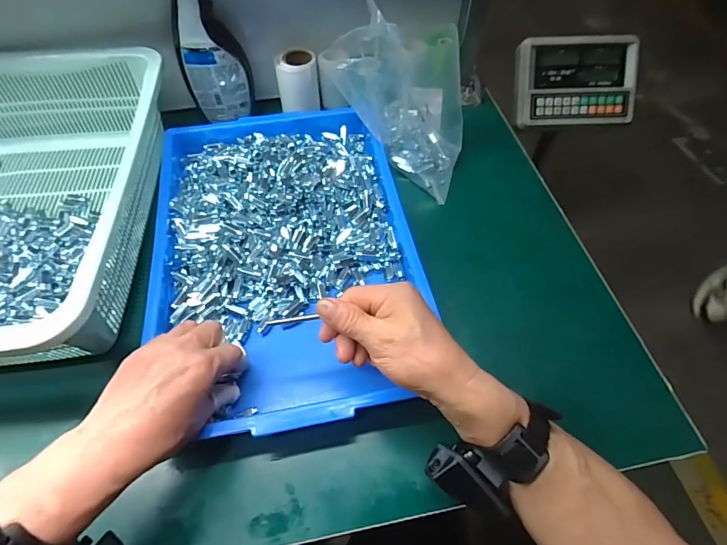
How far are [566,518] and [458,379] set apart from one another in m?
0.133

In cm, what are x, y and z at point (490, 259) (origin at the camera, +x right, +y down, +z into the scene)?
(15.9, -1.7, 50.8)

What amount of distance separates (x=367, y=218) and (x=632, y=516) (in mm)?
372

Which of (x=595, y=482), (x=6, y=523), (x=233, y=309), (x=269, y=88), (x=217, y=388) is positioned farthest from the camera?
(x=269, y=88)

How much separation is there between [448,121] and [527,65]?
429mm

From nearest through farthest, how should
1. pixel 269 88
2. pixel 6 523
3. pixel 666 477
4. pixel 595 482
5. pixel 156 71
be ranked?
pixel 6 523 → pixel 595 482 → pixel 156 71 → pixel 269 88 → pixel 666 477

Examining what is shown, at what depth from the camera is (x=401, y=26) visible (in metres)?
0.624

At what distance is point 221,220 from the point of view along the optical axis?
478 mm

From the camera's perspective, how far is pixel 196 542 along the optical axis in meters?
0.340

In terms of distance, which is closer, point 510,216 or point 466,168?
point 510,216

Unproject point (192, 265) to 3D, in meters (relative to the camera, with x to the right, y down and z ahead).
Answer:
(-0.193, -0.008, 0.457)

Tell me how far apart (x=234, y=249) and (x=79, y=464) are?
250mm

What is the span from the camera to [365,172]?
1.776 feet

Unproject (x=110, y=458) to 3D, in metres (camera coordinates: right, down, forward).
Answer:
(-0.167, 0.123, 0.268)

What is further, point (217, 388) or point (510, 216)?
point (510, 216)

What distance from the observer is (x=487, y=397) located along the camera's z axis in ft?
0.977

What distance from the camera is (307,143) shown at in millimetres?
570

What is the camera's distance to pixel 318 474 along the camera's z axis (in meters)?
0.364

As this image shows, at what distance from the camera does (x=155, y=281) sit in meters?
0.426

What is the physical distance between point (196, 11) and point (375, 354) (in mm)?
481

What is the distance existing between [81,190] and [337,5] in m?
0.440

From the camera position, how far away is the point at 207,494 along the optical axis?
36.3 cm

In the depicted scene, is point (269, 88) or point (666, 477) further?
point (666, 477)
